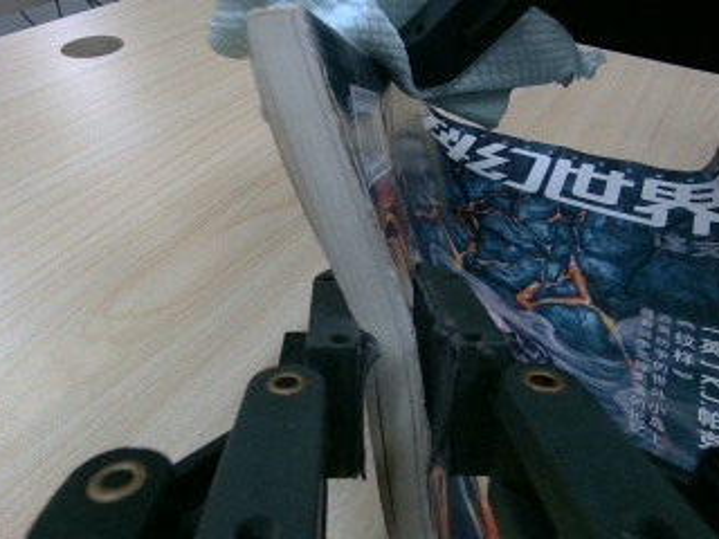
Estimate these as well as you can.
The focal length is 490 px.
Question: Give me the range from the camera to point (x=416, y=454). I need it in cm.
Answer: 8.4 centimetres

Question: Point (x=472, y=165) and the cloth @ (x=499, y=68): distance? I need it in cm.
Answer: 12.3 centimetres

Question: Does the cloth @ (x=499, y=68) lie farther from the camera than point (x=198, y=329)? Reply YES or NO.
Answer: NO

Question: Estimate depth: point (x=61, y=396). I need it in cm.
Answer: 17.1 centimetres

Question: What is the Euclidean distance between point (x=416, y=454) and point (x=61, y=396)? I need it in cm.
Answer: 14.6 centimetres

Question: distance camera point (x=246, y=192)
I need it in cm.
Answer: 26.2 centimetres

